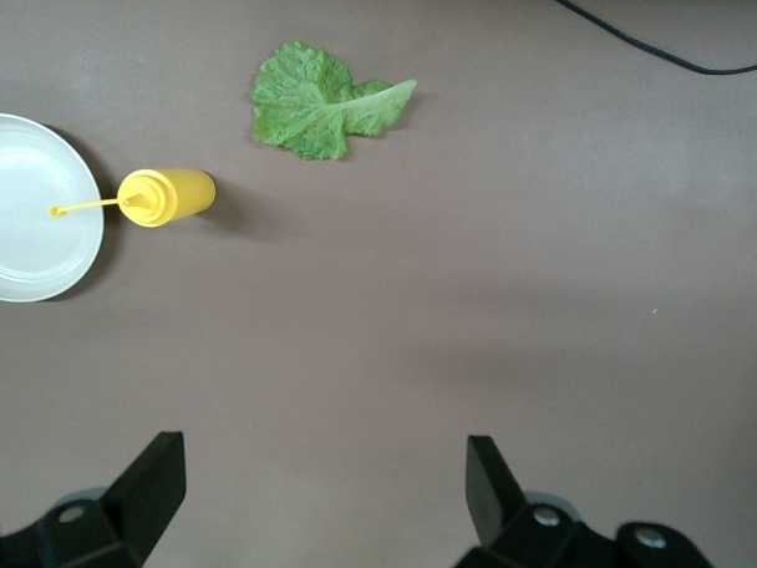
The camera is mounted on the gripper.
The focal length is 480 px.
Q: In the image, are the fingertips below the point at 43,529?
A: No.
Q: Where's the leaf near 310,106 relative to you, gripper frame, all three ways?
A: 2 in left, 7 in up and 14 in forward from the fingertips.
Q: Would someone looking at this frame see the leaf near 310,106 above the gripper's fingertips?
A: Yes.
